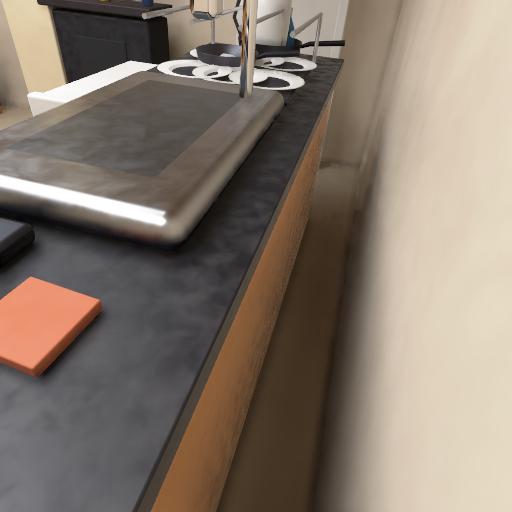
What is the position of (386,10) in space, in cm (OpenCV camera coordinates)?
(81.6, -153.5, 236.6)

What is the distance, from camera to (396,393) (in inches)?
20.23

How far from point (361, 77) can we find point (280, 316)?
1.873m

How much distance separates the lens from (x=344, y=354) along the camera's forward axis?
1.205 metres

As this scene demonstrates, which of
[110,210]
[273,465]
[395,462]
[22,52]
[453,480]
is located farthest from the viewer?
[22,52]

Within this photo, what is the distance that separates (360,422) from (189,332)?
1.414 ft

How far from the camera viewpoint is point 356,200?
2.456 meters

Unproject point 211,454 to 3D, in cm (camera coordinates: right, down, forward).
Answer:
(-9.4, 41.8, 79.7)

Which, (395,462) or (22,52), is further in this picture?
(22,52)

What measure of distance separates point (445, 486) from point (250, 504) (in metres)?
0.989

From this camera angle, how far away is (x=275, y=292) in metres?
1.368

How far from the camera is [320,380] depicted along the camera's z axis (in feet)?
4.796

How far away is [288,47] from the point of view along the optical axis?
61.42 inches

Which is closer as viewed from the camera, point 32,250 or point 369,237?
point 32,250

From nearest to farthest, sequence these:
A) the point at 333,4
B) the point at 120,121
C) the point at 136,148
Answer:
the point at 136,148, the point at 120,121, the point at 333,4

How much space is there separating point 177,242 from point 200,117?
42.9 cm

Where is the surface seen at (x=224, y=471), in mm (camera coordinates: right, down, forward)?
(-90, 613, 1077)

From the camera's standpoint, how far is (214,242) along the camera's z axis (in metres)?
0.611

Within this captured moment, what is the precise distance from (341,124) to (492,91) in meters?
2.597

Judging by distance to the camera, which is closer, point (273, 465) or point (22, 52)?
point (273, 465)

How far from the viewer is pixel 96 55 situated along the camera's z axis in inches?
98.81

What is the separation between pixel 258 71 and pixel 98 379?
1260 mm

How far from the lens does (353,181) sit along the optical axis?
9.213ft
